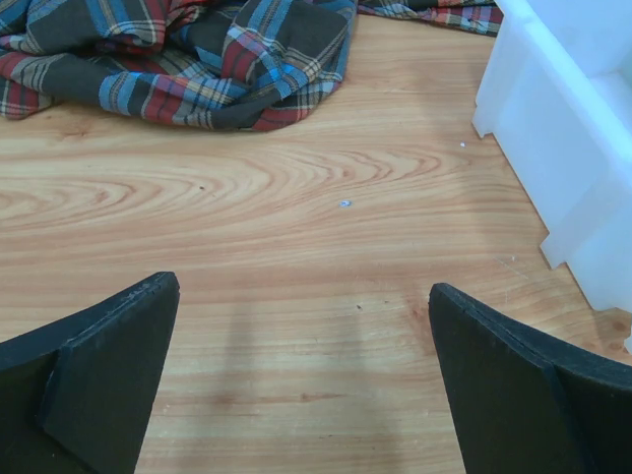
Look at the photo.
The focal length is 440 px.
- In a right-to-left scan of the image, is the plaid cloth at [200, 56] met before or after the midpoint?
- After
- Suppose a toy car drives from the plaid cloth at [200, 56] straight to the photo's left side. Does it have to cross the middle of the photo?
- No
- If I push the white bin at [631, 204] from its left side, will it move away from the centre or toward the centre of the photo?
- Away from the centre
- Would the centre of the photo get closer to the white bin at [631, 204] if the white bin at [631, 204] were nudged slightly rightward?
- No
